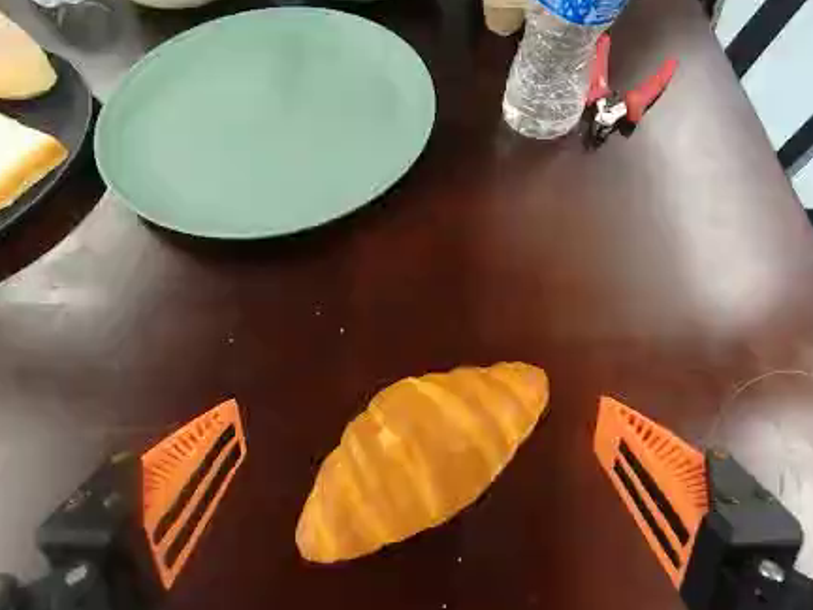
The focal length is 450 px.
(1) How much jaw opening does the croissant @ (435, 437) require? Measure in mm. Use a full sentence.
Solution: The width of the croissant @ (435, 437) is 62 millimetres.
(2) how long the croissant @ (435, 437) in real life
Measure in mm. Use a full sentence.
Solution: The length of the croissant @ (435, 437) is about 125 millimetres.
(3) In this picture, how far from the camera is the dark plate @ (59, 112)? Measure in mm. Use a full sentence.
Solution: The range from the camera to the dark plate @ (59, 112) is 351 millimetres.
